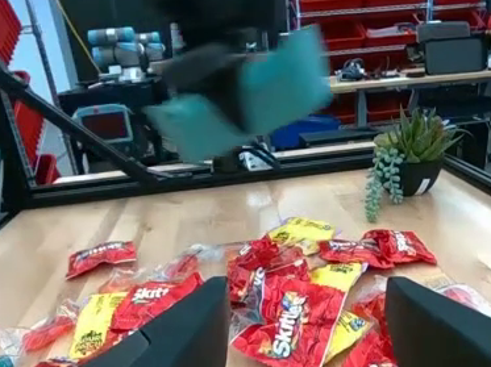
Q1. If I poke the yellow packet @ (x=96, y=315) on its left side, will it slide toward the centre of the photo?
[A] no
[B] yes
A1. B

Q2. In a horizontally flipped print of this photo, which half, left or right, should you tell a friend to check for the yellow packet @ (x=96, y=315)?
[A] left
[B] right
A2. B

